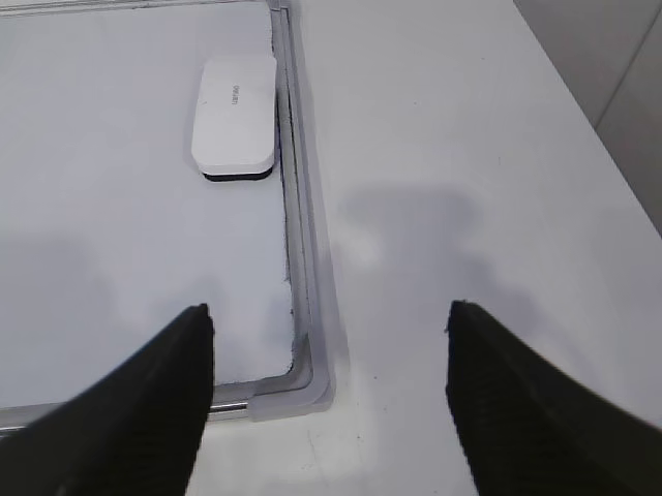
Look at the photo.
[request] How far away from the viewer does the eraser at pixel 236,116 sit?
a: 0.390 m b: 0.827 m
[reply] a: 0.390 m
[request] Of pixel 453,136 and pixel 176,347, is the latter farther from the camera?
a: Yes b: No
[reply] b: No
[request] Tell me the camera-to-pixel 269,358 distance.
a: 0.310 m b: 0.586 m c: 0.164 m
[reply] a: 0.310 m
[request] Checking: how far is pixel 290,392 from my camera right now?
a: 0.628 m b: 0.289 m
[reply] b: 0.289 m
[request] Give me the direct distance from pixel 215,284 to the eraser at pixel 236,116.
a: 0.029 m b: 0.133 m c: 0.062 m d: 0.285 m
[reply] b: 0.133 m
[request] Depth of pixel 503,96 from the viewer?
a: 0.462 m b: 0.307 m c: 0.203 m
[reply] a: 0.462 m
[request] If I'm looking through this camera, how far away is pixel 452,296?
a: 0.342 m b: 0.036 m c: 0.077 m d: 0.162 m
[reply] a: 0.342 m
